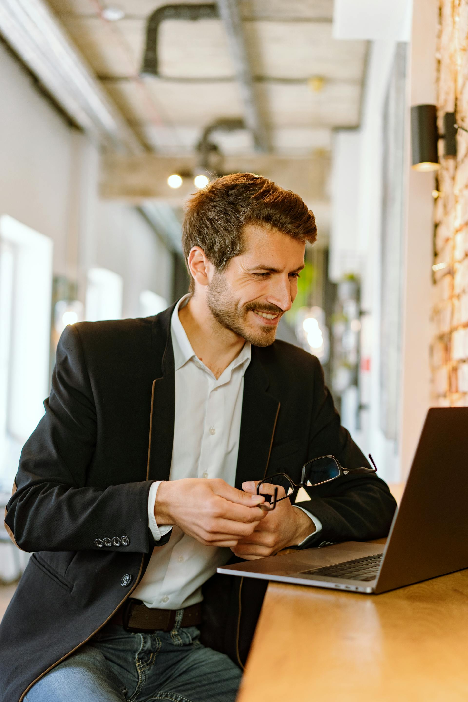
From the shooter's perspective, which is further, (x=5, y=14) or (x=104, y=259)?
(x=104, y=259)

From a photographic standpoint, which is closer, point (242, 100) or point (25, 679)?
point (25, 679)

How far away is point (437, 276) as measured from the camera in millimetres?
2613

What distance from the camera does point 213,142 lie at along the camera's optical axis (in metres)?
8.26

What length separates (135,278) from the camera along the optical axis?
10664mm

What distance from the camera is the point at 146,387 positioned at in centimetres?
150

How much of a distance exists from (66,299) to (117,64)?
2.36 metres

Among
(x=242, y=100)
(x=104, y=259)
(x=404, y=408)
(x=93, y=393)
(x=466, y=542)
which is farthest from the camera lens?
(x=104, y=259)

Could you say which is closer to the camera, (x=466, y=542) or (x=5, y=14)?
(x=466, y=542)

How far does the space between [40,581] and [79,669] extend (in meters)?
0.24

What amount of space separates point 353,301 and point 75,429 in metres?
6.80

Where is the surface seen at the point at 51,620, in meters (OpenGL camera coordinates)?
(-0.36, -0.53, -1.30)

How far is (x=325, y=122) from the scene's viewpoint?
762 cm

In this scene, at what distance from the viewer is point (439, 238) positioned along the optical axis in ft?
8.46

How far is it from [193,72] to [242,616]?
5.82 metres

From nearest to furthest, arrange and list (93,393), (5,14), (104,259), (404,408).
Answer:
(93,393) → (404,408) → (5,14) → (104,259)

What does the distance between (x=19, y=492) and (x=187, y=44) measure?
529 centimetres

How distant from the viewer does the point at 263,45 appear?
5.80 meters

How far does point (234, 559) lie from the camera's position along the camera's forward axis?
1.52 meters

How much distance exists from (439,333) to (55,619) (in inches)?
68.4

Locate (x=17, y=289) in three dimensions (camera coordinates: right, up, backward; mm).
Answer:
(-2162, 616, -6699)

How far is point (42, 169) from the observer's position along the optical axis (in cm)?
650

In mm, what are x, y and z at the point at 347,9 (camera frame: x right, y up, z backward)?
(559, 1687, -3305)
